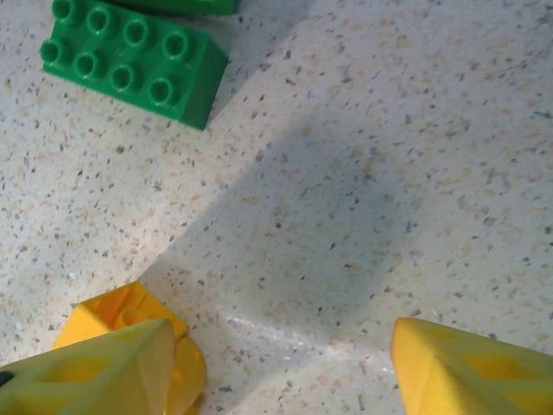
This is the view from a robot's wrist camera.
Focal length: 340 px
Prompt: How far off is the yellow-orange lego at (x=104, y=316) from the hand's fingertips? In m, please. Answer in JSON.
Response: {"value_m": 0.068}

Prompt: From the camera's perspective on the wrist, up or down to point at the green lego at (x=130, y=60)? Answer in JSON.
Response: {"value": "up"}

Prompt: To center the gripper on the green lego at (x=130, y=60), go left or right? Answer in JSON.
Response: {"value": "left"}

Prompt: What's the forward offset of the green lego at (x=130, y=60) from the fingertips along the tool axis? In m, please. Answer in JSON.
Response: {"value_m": 0.063}

